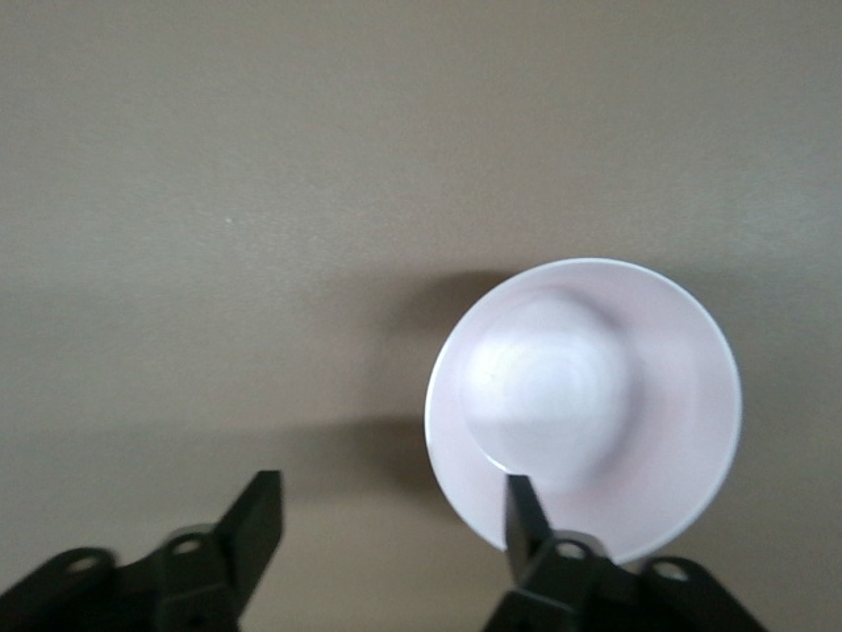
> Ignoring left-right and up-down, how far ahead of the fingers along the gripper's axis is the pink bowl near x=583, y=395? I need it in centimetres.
7.5cm.
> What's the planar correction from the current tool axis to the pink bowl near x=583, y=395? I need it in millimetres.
Right 84mm / up 21mm.
